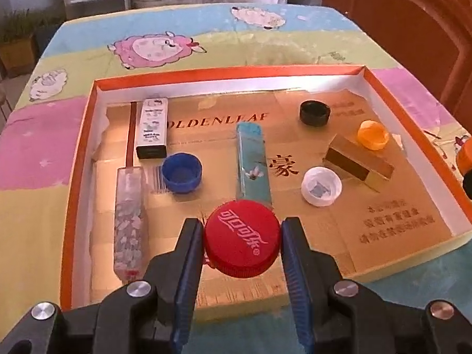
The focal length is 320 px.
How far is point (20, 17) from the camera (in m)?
1.451
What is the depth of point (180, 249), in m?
0.099
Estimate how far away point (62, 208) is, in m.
0.219
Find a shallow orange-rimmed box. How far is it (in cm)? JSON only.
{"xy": [458, 211], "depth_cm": 22.6}
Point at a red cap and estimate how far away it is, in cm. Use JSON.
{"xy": [242, 235], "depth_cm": 11.5}
